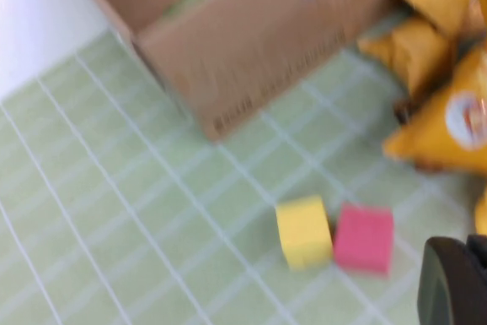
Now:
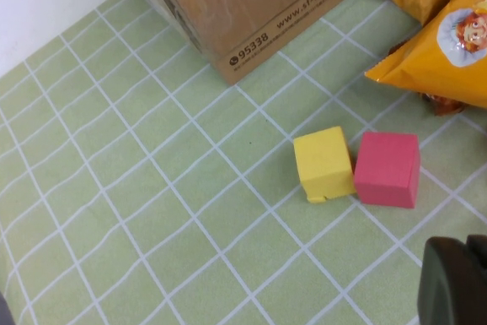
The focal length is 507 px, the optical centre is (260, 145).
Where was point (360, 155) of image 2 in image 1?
[340, 229]
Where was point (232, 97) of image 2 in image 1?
[215, 155]
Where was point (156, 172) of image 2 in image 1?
[138, 228]
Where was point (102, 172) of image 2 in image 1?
[83, 225]
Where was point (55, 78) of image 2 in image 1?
[32, 122]
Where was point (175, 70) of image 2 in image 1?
[157, 124]
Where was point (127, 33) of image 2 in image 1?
[107, 78]
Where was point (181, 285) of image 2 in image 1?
out of view
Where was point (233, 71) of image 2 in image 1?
[216, 131]
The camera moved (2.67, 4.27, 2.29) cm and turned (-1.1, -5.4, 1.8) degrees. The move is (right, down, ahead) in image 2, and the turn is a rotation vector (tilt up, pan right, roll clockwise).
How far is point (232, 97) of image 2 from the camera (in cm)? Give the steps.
Match in image 1: (215, 155)
Lens distortion: small
With the camera's turn undone = (215, 155) rotated by (1.1, 5.4, -1.8) degrees = (263, 146)
Disparity in y = 146 − 97 = 49 px
Pixels from centre = 146 − 145 = 1 px
Depth = (focal length × move down − pixels from centre × move ahead) / disparity = (507 × 4.27 − 1 × 2.29) / 49 = (2164.89 − 2.29) / 49 = 2162.6 / 49 = 44.1 cm
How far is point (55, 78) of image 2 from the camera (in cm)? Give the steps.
Match in image 1: (32, 122)
Lens distortion: small
With the camera's turn undone = (32, 122) rotated by (1.1, 5.4, -1.8) degrees = (86, 119)
Disparity in y = 119 − 78 = 41 px
Pixels from centre = 119 − 145 = -26 px
Depth = (focal length × move down − pixels from centre × move ahead) / disparity = (507 × 4.27 − (-26) × 2.29) / 41 = (2164.89 − (-59.54)) / 41 = 2224.43 / 41 = 54.3 cm
